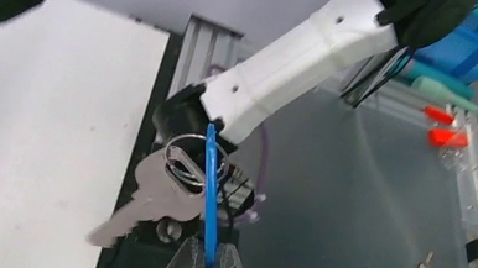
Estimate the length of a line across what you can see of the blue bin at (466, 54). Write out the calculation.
Real size ~ 9.5 cm
Edges: (451, 74), (472, 31)
Size in the image = sqrt((472 - 451)**2 + (74 - 31)**2) = 48 px
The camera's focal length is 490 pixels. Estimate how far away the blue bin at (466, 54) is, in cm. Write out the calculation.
Depth = focal length * real size / size in the image = 490 * 9.5 / 48 = 97.0 cm
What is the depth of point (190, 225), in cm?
59.0
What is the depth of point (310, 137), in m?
0.749
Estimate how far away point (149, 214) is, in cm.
54.2
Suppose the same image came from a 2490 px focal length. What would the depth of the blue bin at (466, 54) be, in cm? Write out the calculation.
Depth = focal length * real size / size in the image = 2490 * 9.5 / 48 = 492.8 cm
